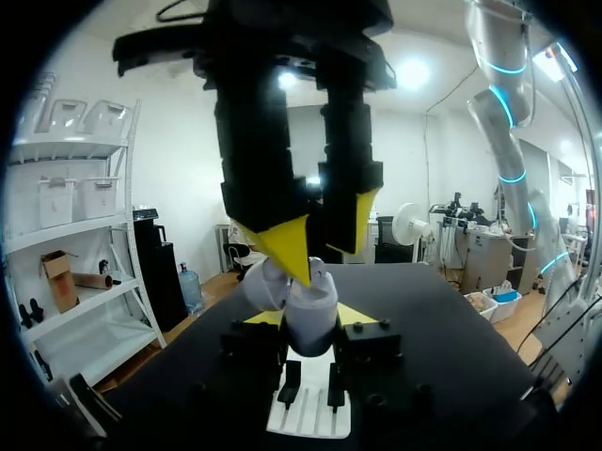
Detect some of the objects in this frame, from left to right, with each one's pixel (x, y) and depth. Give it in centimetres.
1. blue water jug: [189, 281]; 152.0 cm
2. black office chair: [232, 250]; 179.8 cm
3. black office chair: [388, 250]; 177.5 cm
4. white fan: [407, 229]; 136.4 cm

